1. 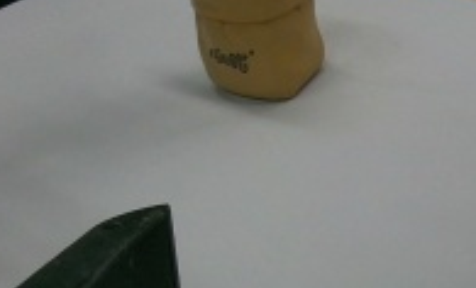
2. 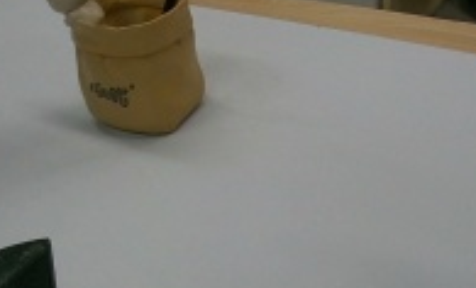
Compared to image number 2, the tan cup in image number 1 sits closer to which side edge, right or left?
Right

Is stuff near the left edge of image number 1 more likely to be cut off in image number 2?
Yes

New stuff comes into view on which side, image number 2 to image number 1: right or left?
Left

